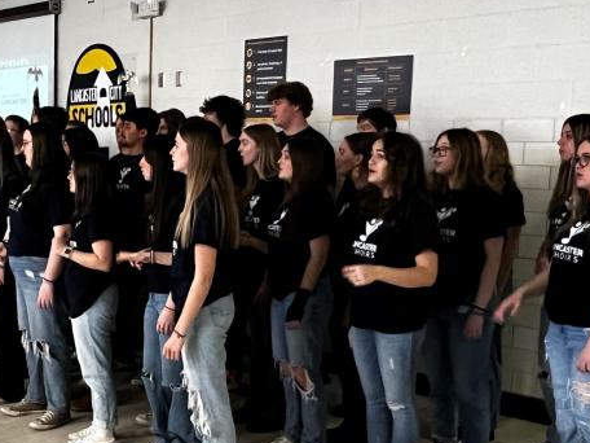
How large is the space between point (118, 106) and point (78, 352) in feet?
12.1

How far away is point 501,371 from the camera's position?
4832mm

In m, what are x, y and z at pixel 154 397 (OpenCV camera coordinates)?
(-0.71, 0.89, 4.13)

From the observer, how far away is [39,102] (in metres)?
8.21

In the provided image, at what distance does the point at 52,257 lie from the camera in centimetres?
430

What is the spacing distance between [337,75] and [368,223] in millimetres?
2632

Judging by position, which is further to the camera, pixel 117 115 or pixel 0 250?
pixel 117 115

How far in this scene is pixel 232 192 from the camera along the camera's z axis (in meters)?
3.44

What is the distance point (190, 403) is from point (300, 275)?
0.85 metres

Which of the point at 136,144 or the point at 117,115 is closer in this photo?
the point at 136,144

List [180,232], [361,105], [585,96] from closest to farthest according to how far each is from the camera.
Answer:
1. [180,232]
2. [585,96]
3. [361,105]

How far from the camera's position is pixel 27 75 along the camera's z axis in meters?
8.31

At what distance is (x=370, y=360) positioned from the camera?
11.9 feet

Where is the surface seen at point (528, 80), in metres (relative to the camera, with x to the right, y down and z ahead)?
(1.35, -0.82, 5.22)

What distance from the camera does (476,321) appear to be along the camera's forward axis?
4.01 metres

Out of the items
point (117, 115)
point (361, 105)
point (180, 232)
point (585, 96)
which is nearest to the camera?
point (180, 232)

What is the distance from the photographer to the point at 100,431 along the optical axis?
4283 mm

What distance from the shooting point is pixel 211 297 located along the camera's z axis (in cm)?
348

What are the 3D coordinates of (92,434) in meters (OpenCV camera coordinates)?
(-1.08, 1.14, 4.30)

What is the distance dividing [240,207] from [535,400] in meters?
2.22

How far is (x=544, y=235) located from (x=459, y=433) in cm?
149

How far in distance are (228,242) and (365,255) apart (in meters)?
0.60

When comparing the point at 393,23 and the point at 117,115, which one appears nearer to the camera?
the point at 393,23
